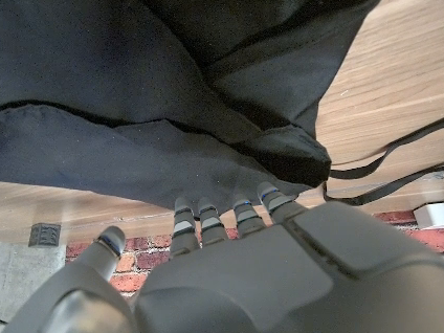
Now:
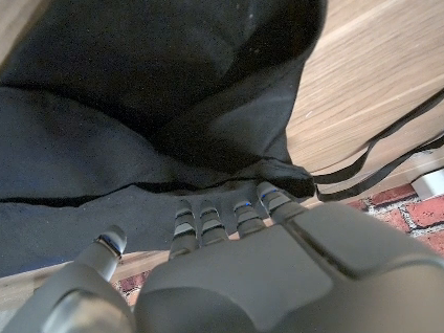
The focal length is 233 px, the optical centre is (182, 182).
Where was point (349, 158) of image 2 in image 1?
[365, 159]
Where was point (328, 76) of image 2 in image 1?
[374, 53]
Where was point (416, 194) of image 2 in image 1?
[415, 222]
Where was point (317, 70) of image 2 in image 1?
[367, 43]
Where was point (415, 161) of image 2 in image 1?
[423, 185]
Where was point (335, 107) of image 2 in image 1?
[370, 92]
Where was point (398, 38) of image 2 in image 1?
out of view
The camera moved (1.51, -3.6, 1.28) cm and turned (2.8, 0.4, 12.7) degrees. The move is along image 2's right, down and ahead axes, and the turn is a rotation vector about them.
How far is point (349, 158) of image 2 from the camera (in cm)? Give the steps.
In image 1: (365, 159)
Lens distortion: small
Corrected for the turn = (365, 159) rotated by (-2.8, -0.4, -12.7) degrees = (353, 132)
Disparity in y = 132 - 158 = -26 px
Pixels from centre = 132 - 182 = -50 px
Depth = (focal length * move down - pixels from centre * move ahead) / disparity = (233 * (-3.6) - (-50) * 1.28) / (-26) = (-838.8 - (-64)) / (-26) = -774.8 / (-26) = 29.8 cm
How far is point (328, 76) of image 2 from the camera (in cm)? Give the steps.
In image 1: (374, 53)
Lens distortion: small, but non-square pixels can throw off triangulation
Depth ≈ 14.9 cm
